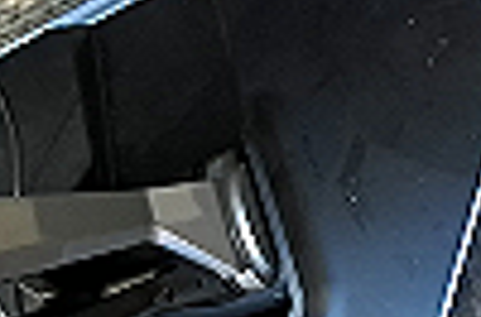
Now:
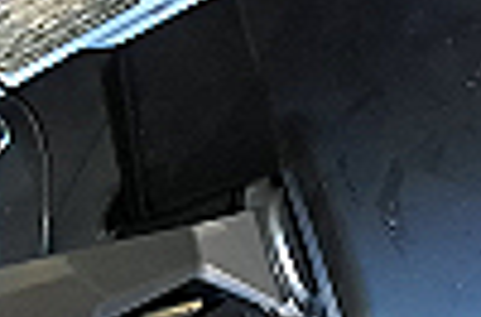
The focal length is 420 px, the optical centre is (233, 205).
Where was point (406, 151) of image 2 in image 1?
[367, 128]
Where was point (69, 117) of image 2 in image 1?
[41, 95]
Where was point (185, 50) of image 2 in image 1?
[157, 29]
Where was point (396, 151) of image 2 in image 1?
[358, 128]
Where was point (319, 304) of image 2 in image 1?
[282, 281]
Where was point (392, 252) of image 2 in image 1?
[353, 227]
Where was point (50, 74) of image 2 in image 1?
[25, 50]
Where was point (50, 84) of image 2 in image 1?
[23, 60]
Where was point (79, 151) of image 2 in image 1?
[50, 128]
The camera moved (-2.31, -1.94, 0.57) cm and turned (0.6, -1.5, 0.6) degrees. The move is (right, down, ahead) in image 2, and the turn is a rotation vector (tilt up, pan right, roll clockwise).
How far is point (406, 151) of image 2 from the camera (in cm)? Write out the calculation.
In image 1: (367, 128)
Lens distortion: small
With the camera's turn undone = (367, 128) rotated by (-0.6, 1.5, -0.6) degrees = (378, 130)
Disparity in x = 378 - 406 = -28 px
Pixels from centre = 378 - 233 = 145 px
Depth = (focal length * move right - pixels from centre * move ahead) / disparity = (420 * (-2.31) - 145 * 0.57) / (-28) = (-970.2 - 82.65) / (-28) = -1052.85 / (-28) = 37.6 cm
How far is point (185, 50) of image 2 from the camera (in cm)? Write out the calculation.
In image 1: (157, 29)
Lens distortion: small
With the camera's turn undone = (157, 29) rotated by (-0.6, 1.5, -0.6) degrees = (167, 36)
Disparity in x = 167 - 185 = -18 px
Pixels from centre = 167 - 233 = -66 px
Depth = (focal length * move right - pixels from centre * move ahead) / disparity = (420 * (-2.31) - (-66) * 0.57) / (-18) = (-970.2 - (-37.62)) / (-18) = -932.58 / (-18) = 51.8 cm
